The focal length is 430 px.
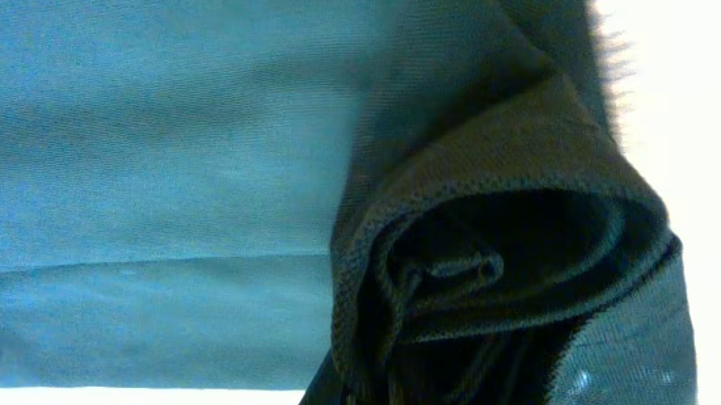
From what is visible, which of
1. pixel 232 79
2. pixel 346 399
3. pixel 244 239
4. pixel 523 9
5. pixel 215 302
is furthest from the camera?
pixel 215 302

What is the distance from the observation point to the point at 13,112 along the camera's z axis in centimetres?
15.5

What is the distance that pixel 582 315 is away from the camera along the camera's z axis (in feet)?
0.358

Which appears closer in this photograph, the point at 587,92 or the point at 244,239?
the point at 587,92

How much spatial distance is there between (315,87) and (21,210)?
13.2 cm

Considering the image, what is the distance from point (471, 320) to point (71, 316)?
198mm

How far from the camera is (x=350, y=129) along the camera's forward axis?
0.133 metres

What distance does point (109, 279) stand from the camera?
187 millimetres

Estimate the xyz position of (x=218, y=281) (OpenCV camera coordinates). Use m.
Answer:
(-0.059, 0.032, 0.177)

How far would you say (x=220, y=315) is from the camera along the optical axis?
186 millimetres

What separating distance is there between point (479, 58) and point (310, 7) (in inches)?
1.95

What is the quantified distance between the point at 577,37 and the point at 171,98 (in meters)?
0.125

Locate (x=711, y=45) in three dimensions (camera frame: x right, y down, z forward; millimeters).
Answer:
(92, -41, 108)

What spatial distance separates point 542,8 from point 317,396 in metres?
0.109

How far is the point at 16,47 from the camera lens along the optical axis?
144 mm

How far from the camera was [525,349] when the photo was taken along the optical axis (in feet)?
0.368

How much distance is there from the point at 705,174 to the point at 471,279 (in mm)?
83

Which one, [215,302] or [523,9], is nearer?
[523,9]

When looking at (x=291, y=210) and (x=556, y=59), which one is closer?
(x=556, y=59)

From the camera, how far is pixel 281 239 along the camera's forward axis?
0.153 m

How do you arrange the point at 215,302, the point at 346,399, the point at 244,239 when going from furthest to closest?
the point at 215,302, the point at 244,239, the point at 346,399

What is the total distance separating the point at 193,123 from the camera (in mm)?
143

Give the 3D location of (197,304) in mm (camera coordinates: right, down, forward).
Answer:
(-71, 44, 186)
